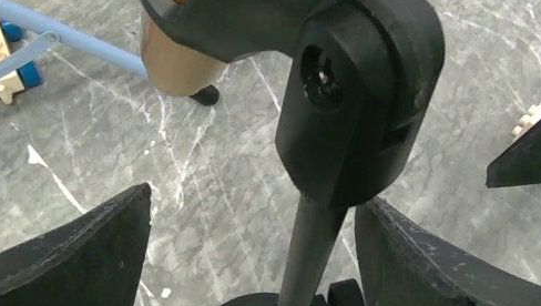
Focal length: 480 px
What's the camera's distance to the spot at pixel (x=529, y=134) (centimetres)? 23.1 cm
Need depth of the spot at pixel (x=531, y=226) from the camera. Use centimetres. 39.6 cm
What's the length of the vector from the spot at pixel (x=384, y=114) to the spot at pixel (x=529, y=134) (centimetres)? 19.3 cm
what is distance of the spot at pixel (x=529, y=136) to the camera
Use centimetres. 23.1 cm
